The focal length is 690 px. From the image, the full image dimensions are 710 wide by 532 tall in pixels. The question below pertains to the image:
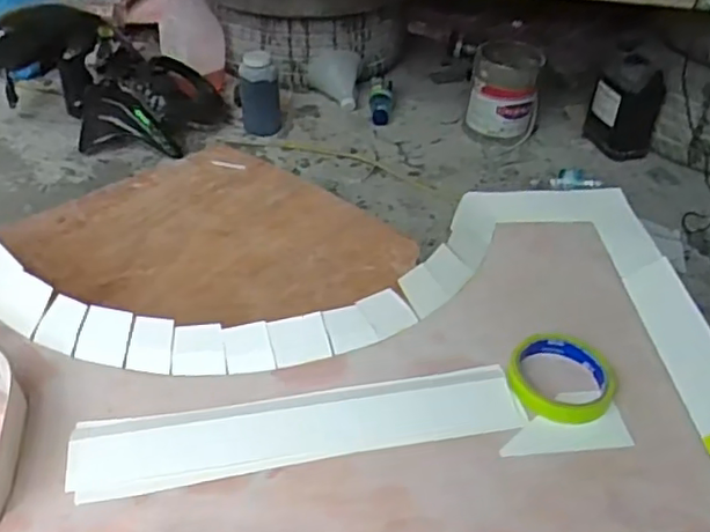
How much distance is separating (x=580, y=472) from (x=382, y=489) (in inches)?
6.47

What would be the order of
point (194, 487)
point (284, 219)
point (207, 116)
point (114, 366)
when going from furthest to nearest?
1. point (207, 116)
2. point (284, 219)
3. point (114, 366)
4. point (194, 487)

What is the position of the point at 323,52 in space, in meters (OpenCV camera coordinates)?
(-0.084, -0.572, 1.851)

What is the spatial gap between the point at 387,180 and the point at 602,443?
108.3cm

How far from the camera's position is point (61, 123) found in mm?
1676

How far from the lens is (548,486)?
54.7 centimetres

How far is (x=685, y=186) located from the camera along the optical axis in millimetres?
1586

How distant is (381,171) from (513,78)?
0.382 meters

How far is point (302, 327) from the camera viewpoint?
64.2cm

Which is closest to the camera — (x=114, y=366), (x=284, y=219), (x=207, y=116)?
(x=114, y=366)

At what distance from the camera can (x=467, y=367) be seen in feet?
2.113

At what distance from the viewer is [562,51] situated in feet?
6.028

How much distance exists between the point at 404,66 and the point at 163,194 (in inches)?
47.43

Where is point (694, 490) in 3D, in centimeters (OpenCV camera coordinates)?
(26.2, 17.4, 53.2)

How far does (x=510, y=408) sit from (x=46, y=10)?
4.666 feet

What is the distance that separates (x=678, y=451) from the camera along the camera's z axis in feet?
1.842

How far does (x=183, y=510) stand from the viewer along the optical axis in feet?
1.700

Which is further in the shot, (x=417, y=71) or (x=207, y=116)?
(x=417, y=71)

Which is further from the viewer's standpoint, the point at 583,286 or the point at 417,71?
the point at 417,71

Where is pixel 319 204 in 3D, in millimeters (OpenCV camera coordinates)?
(-53, -92, 1024)

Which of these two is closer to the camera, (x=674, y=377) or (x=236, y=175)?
(x=674, y=377)

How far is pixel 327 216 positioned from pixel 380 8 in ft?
3.601

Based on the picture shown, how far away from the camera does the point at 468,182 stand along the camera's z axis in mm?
1577
